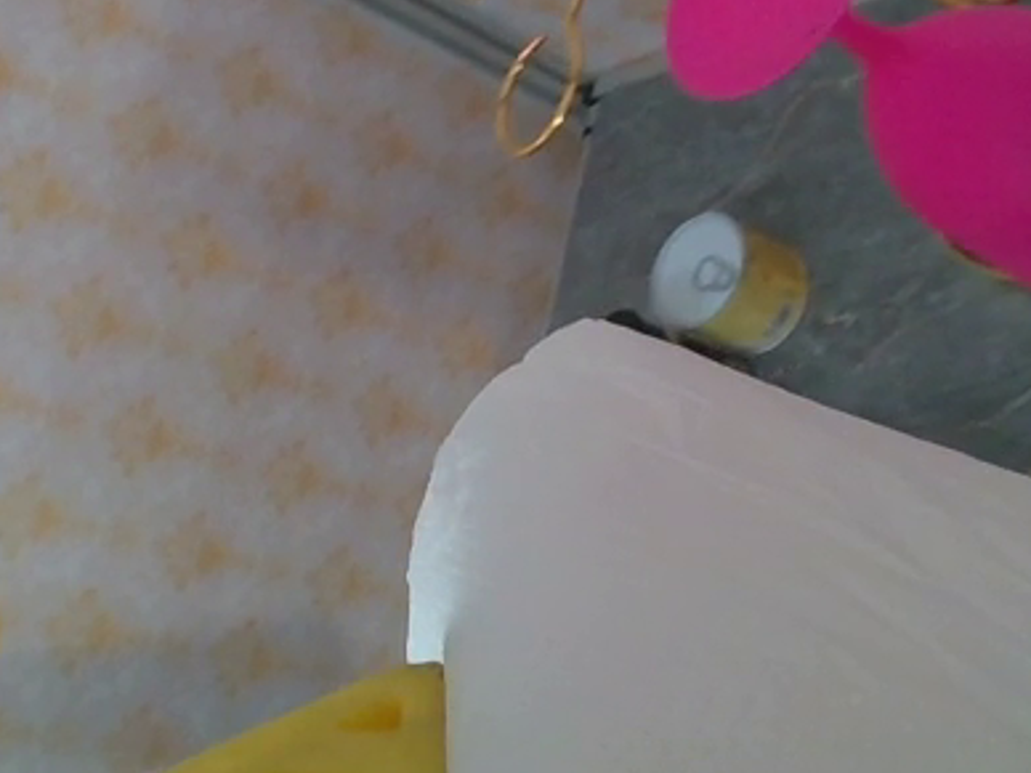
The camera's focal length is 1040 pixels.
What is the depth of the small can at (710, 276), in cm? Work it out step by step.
Physical size ~ 9.5 cm
Edges: (656, 259), (802, 307)
Size in the image = sqrt((802 - 656)**2 + (307 - 259)**2) = 154 px
Distance = focal length * physical size / size in the image = 1040 * 9.5 / 154 = 64.2 cm
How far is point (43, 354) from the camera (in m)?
0.720
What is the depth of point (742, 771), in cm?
6.6
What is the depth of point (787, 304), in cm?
63.6
